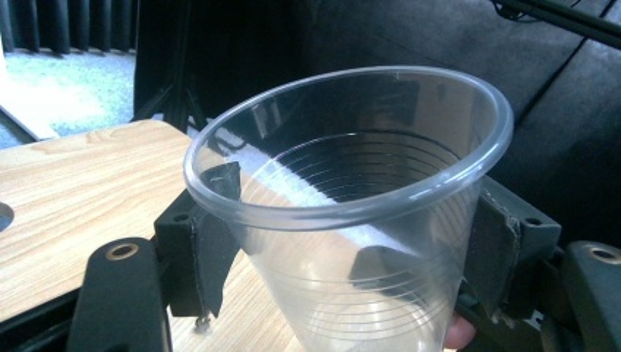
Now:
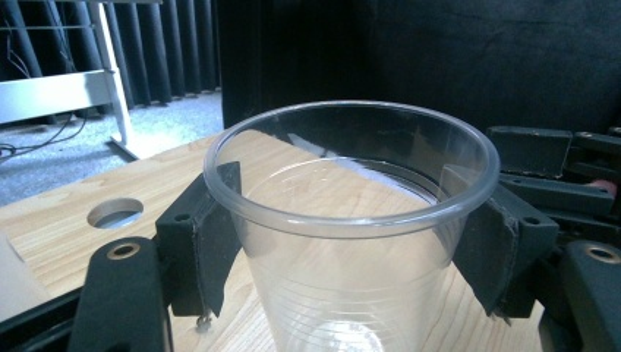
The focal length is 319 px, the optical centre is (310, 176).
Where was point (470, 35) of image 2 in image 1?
[396, 62]
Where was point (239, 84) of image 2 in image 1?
[158, 55]
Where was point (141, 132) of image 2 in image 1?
[21, 84]
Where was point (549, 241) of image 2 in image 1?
on the gripper
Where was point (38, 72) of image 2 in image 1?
out of view
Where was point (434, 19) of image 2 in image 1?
[367, 39]
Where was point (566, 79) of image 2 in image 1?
hidden
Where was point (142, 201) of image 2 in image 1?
[14, 206]
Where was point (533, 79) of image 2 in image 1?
hidden
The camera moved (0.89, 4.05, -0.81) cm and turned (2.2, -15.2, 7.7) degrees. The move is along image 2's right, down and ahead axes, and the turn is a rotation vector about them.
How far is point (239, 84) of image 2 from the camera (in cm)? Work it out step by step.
Same point in image 1: (158, 55)
Lens distortion: small
Without the rotation = (158, 55) rotated by (-2.2, 15.2, -7.7) degrees = (241, 93)
Disparity in y = 93 - 84 = 9 px, too small to triangulate
Estimated depth ≈ 141.0 cm
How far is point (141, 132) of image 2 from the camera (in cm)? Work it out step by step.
Same point in image 1: (21, 84)
Lens distortion: small
Without the rotation = (21, 84) rotated by (-2.2, 15.2, -7.7) degrees = (142, 139)
Disparity in y = 139 - 132 = 7 px, too small to triangulate
Estimated depth ≈ 178.5 cm
